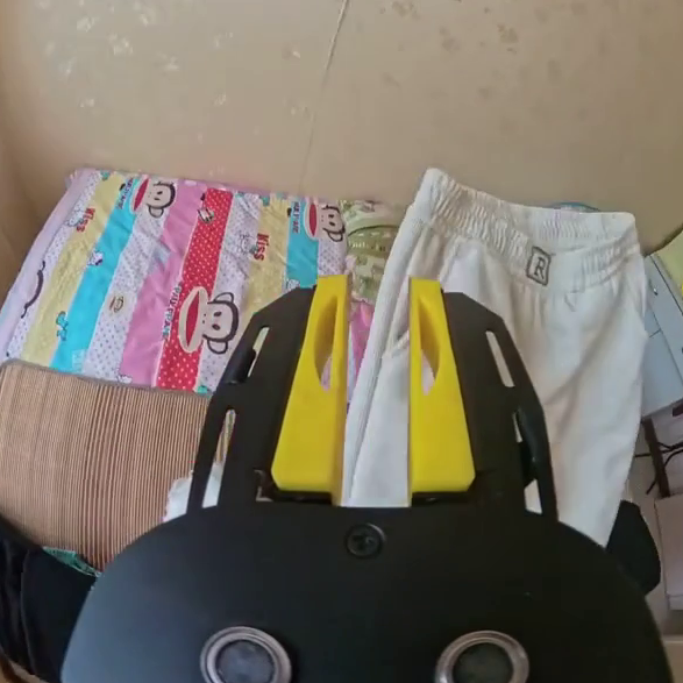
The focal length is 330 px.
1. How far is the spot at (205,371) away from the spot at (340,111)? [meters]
About 0.82 m.
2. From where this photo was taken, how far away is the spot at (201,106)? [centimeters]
The spot at (201,106) sits about 78 cm away.
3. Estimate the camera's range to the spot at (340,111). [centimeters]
Close to 82 cm.
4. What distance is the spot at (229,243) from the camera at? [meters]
I'd estimate 0.95 m.
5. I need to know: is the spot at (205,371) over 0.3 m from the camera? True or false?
true
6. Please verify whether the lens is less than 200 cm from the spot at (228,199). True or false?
true
